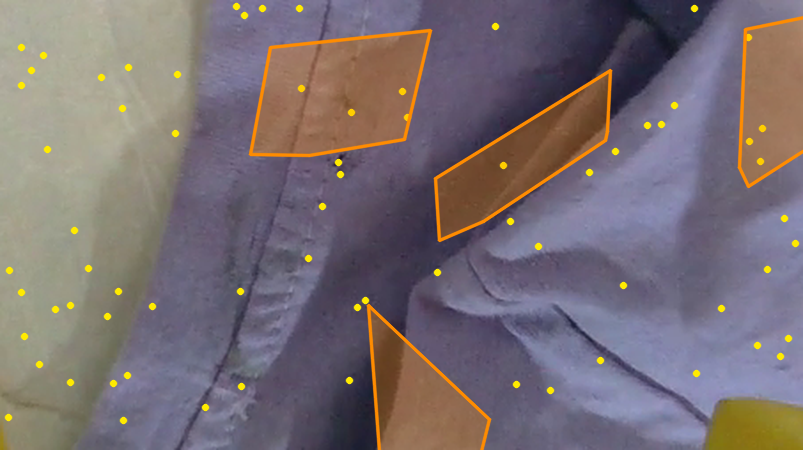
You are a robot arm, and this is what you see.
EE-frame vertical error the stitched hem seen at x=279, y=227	19 millimetres up
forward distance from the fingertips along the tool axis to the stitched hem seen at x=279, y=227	23 millimetres
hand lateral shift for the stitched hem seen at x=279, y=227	11 millimetres left
